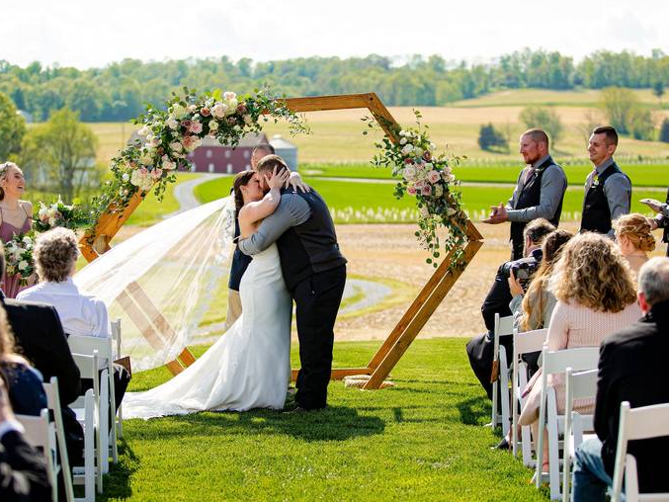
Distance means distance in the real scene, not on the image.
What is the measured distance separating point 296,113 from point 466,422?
3.65m

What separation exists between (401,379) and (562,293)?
5.02 meters

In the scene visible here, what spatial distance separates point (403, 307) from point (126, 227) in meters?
26.4

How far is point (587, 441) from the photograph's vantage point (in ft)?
16.4

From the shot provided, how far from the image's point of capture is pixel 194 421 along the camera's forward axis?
26.7 ft

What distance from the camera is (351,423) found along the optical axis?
8.16m

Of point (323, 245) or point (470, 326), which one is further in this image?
point (470, 326)

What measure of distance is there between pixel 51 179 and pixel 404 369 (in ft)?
179

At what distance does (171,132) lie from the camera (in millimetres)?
9822

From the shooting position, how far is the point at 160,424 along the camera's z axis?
8057 millimetres

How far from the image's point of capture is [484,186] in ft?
234

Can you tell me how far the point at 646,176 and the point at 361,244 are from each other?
119 ft

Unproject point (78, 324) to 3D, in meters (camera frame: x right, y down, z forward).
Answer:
(-1.62, 0.47, 6.29)

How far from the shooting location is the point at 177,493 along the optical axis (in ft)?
19.8

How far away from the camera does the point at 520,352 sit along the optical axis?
638 cm

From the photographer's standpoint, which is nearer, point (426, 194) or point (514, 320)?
point (514, 320)

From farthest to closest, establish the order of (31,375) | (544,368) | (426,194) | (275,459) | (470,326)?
(470,326) → (426,194) → (275,459) → (544,368) → (31,375)

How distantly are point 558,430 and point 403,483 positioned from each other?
103cm

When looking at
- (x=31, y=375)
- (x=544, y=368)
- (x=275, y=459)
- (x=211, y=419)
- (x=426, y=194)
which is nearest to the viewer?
(x=31, y=375)

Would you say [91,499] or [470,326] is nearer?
[91,499]

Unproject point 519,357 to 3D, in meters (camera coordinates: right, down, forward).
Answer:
(1.25, 0.72, 6.82)

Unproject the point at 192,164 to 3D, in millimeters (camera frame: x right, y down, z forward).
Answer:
(-1527, -928, 10665)

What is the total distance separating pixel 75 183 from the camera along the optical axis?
6199 cm
